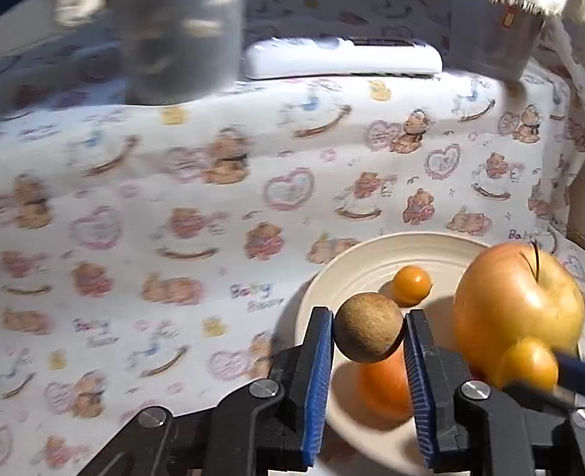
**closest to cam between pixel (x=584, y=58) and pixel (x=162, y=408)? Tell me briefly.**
I'd say pixel (x=162, y=408).

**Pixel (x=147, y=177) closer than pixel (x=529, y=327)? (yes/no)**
no

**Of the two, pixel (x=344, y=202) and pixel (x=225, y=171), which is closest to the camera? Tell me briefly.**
The closer one is pixel (x=225, y=171).

